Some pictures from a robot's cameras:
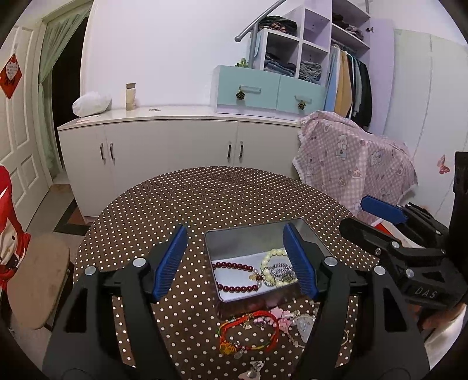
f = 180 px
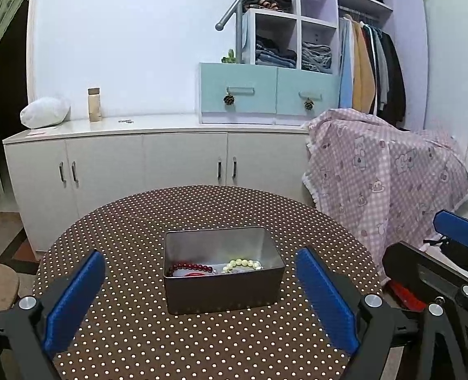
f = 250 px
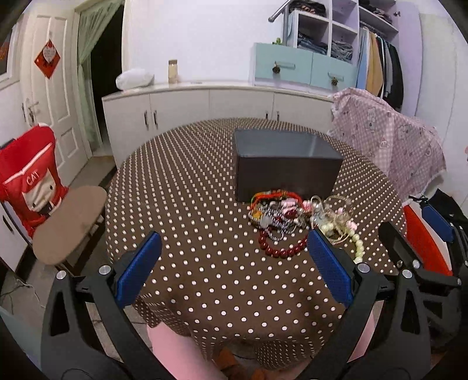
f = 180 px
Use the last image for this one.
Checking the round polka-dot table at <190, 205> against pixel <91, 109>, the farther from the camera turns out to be pixel <91, 109>.
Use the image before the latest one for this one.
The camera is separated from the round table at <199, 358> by 22.6 centimetres.
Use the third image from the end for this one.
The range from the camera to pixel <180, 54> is 103.4 centimetres.
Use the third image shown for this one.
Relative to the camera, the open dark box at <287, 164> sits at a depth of 20.2 centimetres.
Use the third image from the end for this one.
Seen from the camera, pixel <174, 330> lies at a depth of 14.0 centimetres.
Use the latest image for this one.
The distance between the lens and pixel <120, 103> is 93.0 centimetres.
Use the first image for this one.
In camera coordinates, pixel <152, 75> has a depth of 106.5 centimetres.
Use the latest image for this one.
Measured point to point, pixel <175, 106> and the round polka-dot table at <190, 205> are 94.5 centimetres apart.
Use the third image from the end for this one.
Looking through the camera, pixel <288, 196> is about 41.4 centimetres away.
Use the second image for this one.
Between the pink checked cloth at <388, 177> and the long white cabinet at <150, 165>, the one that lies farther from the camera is the long white cabinet.
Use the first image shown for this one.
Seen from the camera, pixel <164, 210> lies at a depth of 32.1 centimetres.
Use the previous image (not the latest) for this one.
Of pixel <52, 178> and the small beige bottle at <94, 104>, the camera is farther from the small beige bottle at <94, 104>.
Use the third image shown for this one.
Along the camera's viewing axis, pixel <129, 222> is 18.7 centimetres out.
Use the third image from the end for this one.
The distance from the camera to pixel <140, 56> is 96.5 centimetres.
